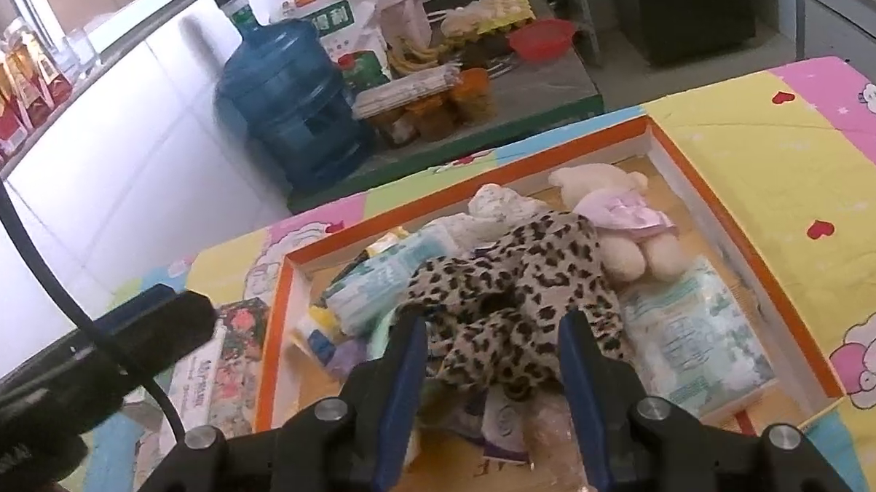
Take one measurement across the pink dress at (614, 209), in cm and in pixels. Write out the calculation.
Actual size ≈ 5.0 cm
Edge pixels: (579, 201), (673, 223)
Size in pixels = √((673 − 579)² + (223 − 201)²) = 97 px
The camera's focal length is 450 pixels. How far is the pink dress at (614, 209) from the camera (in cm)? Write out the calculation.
Depth = focal length × actual size ÷ size in pixels = 450 × 5.0 ÷ 97 = 23.2 cm
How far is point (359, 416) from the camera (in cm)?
8.1
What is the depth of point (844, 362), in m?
0.166
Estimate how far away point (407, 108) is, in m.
0.989
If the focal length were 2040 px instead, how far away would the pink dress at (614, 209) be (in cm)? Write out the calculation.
Depth = focal length × actual size ÷ size in pixels = 2040 × 5.0 ÷ 97 = 105.2 cm
